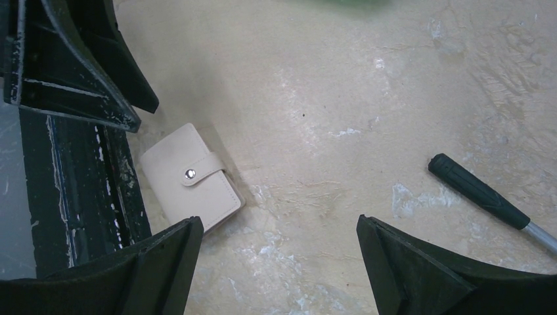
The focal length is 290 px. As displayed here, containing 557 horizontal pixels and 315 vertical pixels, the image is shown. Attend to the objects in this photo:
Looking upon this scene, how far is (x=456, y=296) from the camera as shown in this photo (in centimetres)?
6.5

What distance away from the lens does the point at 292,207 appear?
275 millimetres

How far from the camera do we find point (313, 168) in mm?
278

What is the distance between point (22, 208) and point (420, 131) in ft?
1.528

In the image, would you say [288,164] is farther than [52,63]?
Yes

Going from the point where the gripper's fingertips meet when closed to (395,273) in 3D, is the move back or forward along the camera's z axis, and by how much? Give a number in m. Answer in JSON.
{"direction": "back", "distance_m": 0.045}

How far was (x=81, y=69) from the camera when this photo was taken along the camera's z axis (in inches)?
8.33

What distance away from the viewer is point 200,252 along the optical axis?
288 millimetres

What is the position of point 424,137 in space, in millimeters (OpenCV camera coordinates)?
(129, -21, 259)

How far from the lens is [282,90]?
0.306 metres

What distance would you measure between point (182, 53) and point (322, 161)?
0.223m

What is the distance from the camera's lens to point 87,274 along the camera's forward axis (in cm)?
7.1

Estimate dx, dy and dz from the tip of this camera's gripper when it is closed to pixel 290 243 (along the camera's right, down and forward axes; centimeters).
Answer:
(0.9, 4.2, 12.1)

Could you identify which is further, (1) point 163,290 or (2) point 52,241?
(2) point 52,241

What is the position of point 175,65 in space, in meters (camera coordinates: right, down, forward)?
(-0.134, -0.118, 0.350)

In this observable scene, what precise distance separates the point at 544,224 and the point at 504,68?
0.453 ft

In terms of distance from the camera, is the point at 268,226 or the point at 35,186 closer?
the point at 268,226

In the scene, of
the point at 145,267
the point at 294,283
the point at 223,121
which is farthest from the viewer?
the point at 223,121

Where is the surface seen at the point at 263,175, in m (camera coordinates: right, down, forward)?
(-0.021, 0.015, 0.289)

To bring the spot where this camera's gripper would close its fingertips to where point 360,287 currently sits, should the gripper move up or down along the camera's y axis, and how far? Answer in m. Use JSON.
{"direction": "down", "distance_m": 0.073}

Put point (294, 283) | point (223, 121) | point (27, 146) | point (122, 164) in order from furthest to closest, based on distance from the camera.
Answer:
1. point (27, 146)
2. point (122, 164)
3. point (223, 121)
4. point (294, 283)

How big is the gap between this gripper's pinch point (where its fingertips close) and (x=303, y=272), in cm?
13.2

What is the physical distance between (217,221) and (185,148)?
0.081m

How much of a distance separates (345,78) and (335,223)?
0.478 feet

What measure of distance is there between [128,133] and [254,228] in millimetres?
200

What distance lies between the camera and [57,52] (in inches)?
7.97

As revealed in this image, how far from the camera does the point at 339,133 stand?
0.280 meters
